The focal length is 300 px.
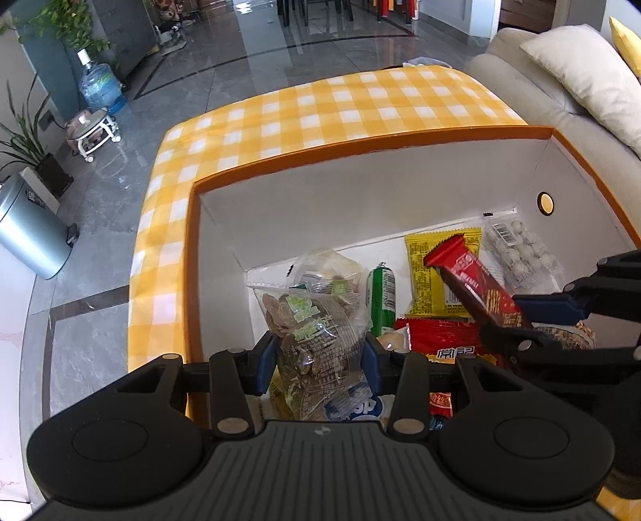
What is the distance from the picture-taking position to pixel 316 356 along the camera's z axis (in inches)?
4.97

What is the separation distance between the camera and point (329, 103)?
38.9cm

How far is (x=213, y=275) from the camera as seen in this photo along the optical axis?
173 millimetres

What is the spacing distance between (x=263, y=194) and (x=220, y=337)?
93mm

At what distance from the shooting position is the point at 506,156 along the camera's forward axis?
197 millimetres

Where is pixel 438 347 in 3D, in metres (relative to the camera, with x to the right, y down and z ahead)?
(0.078, 0.053, 0.187)

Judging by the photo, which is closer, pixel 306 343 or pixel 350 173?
pixel 306 343

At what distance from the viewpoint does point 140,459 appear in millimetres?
43

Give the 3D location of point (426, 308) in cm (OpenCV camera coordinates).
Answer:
(7.5, 2.9, 20.8)

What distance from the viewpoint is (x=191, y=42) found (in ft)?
6.90

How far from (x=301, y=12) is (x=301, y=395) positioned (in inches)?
113.65

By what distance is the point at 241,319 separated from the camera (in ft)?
0.69

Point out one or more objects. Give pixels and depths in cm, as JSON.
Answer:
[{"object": "green tube-shaped stick", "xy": [383, 299], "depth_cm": 21.1}]

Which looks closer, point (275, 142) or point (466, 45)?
point (275, 142)

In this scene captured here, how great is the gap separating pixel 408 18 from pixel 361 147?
2.59m

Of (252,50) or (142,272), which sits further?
(252,50)

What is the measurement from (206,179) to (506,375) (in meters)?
0.18

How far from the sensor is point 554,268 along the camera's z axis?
0.22 metres
